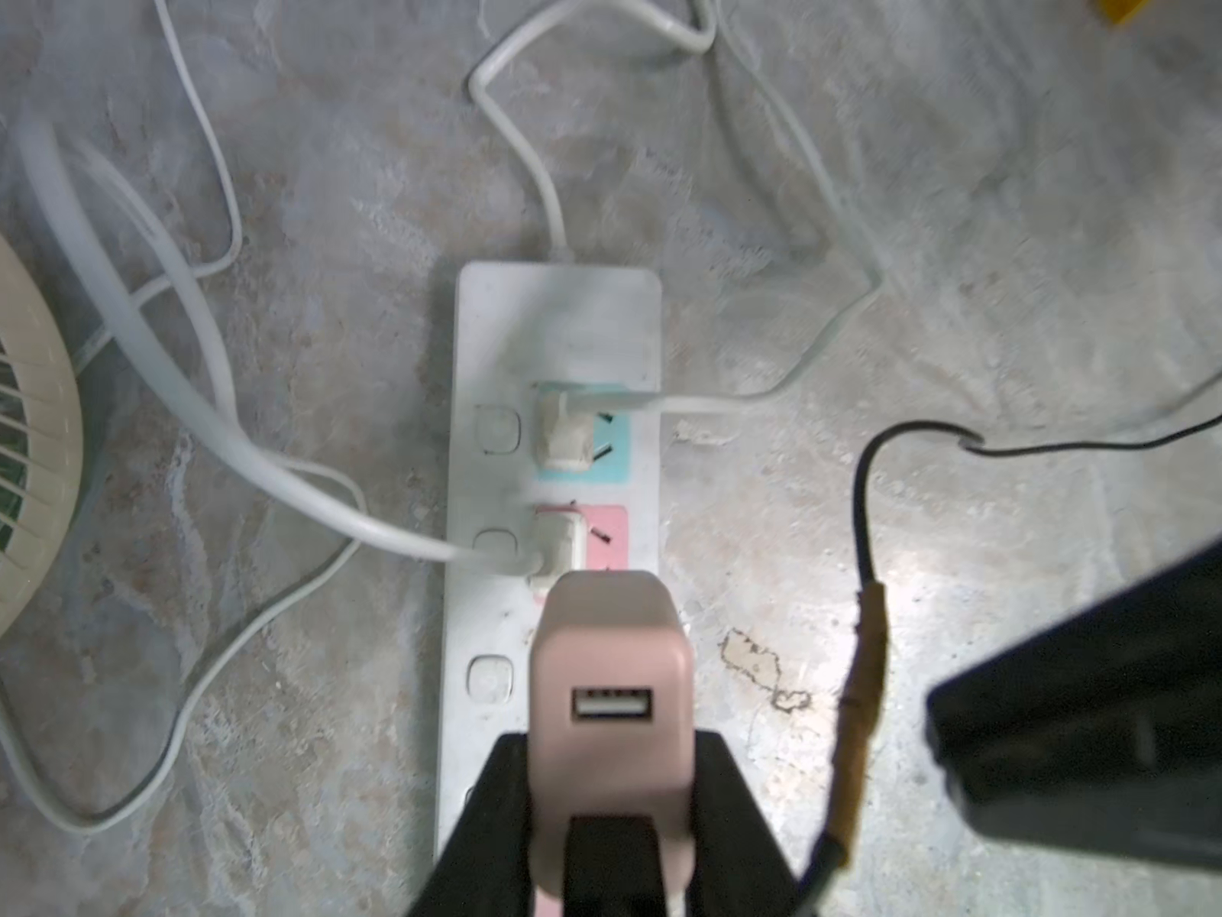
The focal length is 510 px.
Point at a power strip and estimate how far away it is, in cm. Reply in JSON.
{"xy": [558, 333], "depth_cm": 19.0}
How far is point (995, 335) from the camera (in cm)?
22.9
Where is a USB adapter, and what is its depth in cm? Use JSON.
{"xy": [609, 698], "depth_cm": 7.6}
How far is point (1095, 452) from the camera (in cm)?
22.7
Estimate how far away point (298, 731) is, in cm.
20.5
